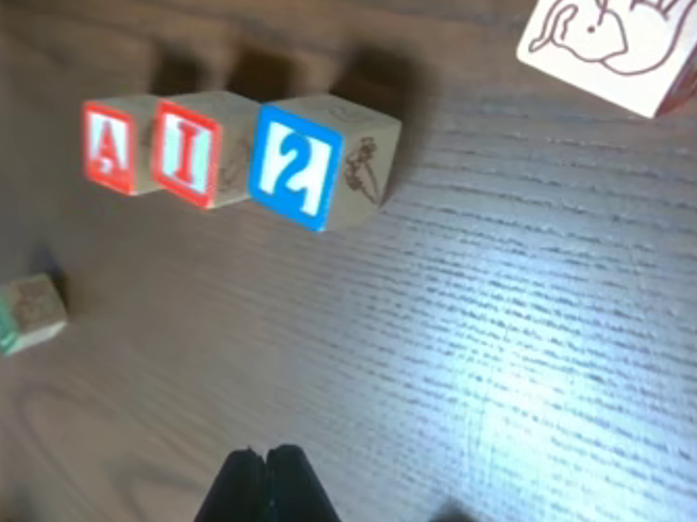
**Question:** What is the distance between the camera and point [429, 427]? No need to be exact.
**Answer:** 9 inches.

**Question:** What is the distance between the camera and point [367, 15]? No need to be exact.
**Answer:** 8 inches.

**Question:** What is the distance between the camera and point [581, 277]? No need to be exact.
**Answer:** 7 inches.

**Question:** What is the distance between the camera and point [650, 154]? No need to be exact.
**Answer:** 7 inches.

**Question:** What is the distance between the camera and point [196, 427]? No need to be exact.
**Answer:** 12 inches.

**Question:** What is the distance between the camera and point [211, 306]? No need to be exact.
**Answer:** 11 inches.

